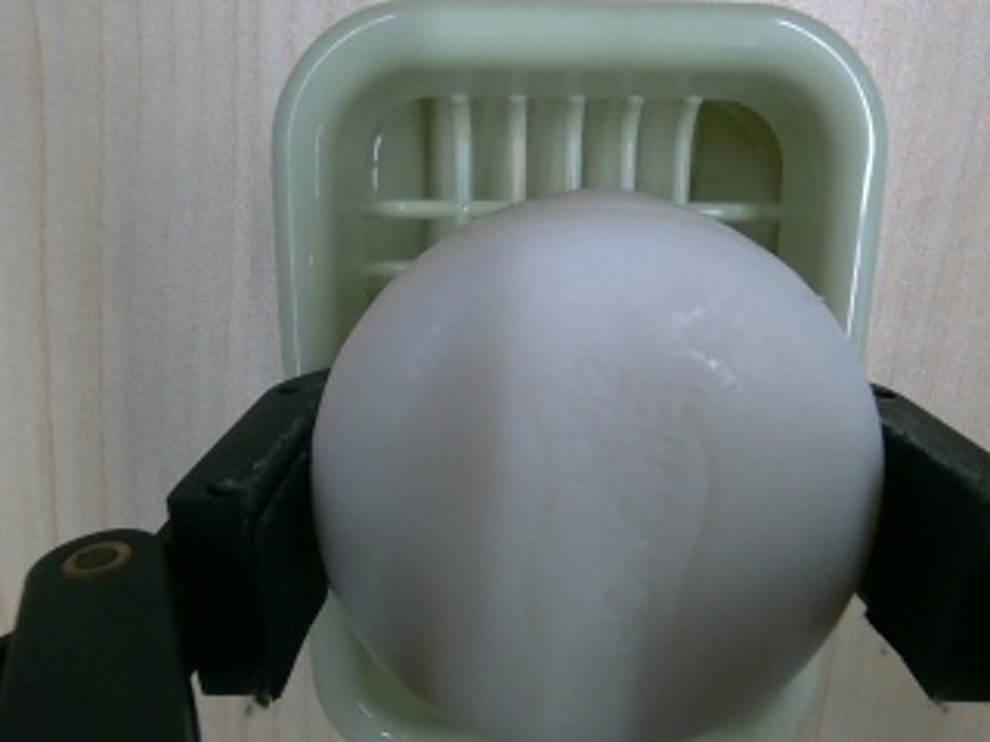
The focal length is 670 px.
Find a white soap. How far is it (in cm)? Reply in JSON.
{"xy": [595, 465], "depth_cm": 6.5}
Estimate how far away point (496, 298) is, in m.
0.064
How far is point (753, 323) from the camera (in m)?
0.066
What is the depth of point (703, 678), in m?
0.070
